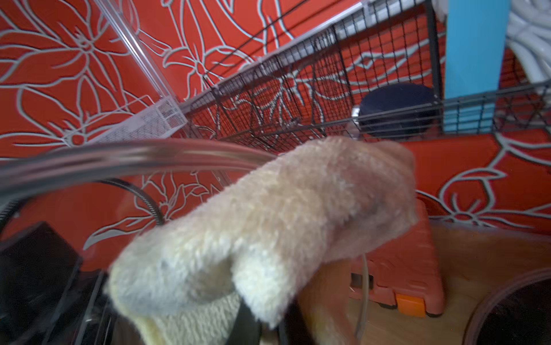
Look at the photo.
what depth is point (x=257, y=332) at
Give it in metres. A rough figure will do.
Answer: 0.06 m or so.
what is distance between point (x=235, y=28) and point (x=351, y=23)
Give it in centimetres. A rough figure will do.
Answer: approx 25 cm
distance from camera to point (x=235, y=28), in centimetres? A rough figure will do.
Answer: Roughly 41 cm from the viewpoint.
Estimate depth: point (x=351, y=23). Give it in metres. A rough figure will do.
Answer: Its depth is about 0.28 m.
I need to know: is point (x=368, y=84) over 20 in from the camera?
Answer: No.
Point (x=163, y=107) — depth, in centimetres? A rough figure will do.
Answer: It's 55 cm away.
